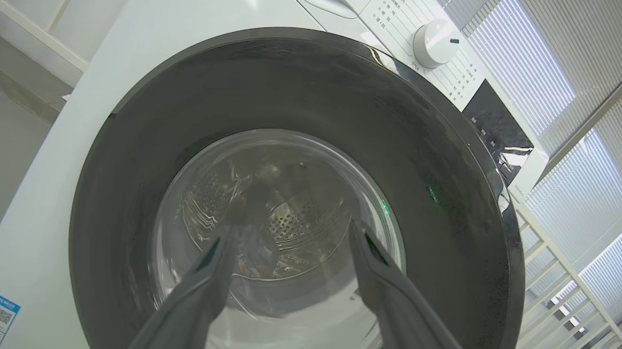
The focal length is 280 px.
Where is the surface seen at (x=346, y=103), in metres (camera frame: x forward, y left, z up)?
(0.247, -0.031, 0.062)

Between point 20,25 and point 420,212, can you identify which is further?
point 20,25

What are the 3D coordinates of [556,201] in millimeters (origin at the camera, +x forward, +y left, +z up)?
(1211, -1073, -119)

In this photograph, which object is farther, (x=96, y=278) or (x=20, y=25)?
(x=20, y=25)

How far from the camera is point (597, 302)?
124.0cm

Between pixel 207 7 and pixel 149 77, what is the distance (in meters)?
0.093

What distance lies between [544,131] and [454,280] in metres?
1.290

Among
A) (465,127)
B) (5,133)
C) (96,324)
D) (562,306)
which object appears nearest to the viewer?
(465,127)

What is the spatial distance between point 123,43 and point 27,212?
0.245m

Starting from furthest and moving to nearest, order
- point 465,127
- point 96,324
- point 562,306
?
point 562,306
point 96,324
point 465,127

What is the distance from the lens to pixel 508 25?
41.41 inches

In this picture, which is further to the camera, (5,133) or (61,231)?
(5,133)

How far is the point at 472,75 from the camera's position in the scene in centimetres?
38.1

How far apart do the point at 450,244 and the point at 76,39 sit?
1040 millimetres

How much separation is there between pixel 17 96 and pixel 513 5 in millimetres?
1632

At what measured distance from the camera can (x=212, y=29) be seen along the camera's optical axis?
0.909 feet

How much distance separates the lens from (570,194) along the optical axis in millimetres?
1213

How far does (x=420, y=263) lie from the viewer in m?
0.265

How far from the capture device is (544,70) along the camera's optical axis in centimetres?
111.0

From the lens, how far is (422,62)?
355mm

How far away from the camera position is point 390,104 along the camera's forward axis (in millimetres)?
230

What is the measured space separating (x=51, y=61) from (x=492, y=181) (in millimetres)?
1125

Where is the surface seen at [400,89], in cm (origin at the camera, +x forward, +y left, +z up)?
(21.9, -6.9, 6.6)
